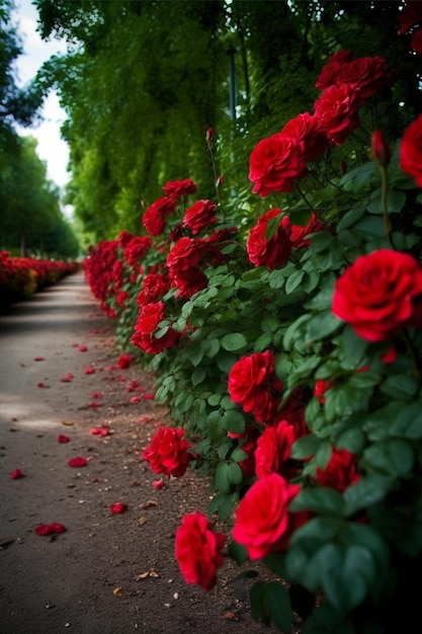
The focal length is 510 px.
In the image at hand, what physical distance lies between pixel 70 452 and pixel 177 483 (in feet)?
3.32

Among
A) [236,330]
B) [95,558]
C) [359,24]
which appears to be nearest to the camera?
[236,330]

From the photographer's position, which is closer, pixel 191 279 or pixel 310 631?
pixel 310 631

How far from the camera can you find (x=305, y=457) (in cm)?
113

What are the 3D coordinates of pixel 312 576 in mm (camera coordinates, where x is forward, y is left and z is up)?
(856, -170, -437)

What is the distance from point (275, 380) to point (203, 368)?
0.40 meters

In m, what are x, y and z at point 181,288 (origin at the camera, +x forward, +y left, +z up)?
(2.06, 0.12, 0.12)

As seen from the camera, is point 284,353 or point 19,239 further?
point 19,239

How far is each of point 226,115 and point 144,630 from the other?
213 inches

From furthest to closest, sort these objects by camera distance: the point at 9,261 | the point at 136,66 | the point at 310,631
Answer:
1. the point at 9,261
2. the point at 136,66
3. the point at 310,631

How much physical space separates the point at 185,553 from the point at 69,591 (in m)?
1.31

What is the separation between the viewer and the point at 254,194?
9.46 feet

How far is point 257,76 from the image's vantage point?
14.5 ft

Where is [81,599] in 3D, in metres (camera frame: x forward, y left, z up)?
(2.15, 0.55, -1.19)

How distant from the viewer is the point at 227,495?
181cm

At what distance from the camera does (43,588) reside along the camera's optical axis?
2.22 m

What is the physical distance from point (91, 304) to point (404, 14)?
1566 centimetres

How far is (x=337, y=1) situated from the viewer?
273cm

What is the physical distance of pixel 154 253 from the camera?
4.15 metres

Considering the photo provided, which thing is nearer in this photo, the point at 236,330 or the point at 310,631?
the point at 310,631

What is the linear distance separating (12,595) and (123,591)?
1.55 feet

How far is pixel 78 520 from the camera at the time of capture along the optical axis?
2840 millimetres

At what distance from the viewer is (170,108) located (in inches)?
231
